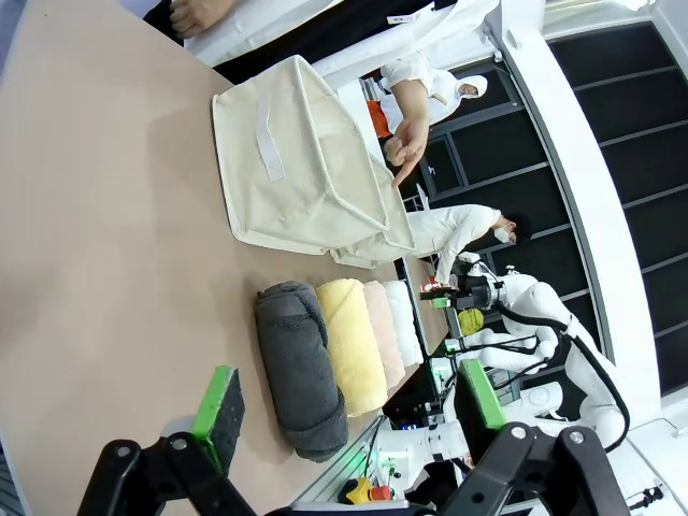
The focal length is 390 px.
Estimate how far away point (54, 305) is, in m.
0.215
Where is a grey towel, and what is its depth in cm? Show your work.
Position in the image: (302, 366)
Edge pixels: (279, 283), (323, 460)
Apparent span = sqrt((323 - 279)^2 + (460 - 283)^2) = 182 px
Physical span ≈ 20.9 cm
Depth = focal length * physical span / apparent span = 390 * 20.9 / 182 = 44.8 cm
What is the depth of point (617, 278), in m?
3.468
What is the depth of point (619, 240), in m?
3.468
